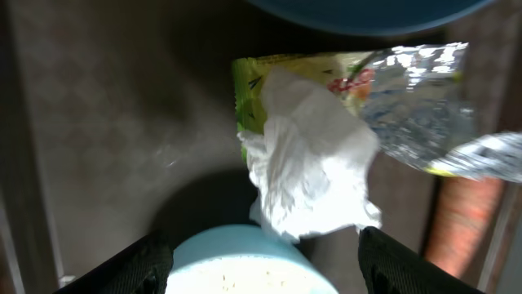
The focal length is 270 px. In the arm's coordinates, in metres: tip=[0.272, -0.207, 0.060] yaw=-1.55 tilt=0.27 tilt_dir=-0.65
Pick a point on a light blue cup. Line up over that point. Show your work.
Light blue cup: pixel (232, 240)
Spot straight below the gripper: (242, 178)
Gap right in the image ≈ -0.008 m
Gap up in the image ≈ -0.022 m
Image right, in the arm's axes = (cos(yaw), sin(yaw)) = (cos(-1.55), sin(-1.55)) = (0.021, -1.000)
Image up, in the arm's axes = (-sin(yaw), cos(yaw)) = (1.000, 0.021)
Move = gap right * image right + gap up * image up = -0.008 * (0.021, -1.000) + (-0.022) * (1.000, 0.021) = (-0.022, 0.008) m
New position = tip + move = (0.272, -0.207) + (-0.022, 0.008) = (0.250, -0.199) m
Length of the move = sqrt((-0.022)^2 + 0.008^2) = 0.023 m
Already lined up (within 0.02 m)? 0.023 >= 0.02, so no
